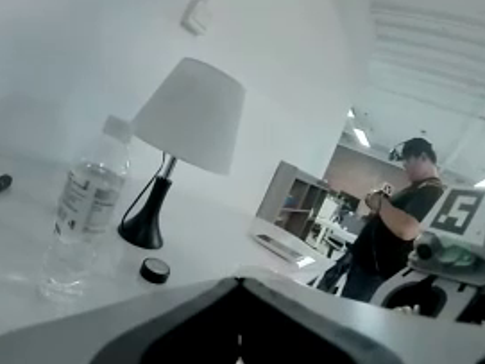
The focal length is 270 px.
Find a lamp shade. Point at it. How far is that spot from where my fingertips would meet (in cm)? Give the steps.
Where the fingertips would meet: at (258, 274), depth ≈ 11.0 cm
Lamp shade: at (192, 117), depth ≈ 44.4 cm
Forward = object depth − fingertip depth = 44.4 − 11.0 = 33.4 cm
Right of the fingertips ≈ -8.8 cm
Down from the fingertips ≈ -10.8 cm
Straight-line distance = √(forward² + right² + down²) = √(33.4² + (-8.8)² + (-10.8)²) = 36.2 cm
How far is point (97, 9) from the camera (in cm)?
61.3
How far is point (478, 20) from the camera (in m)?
1.552
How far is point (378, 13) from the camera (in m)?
2.140
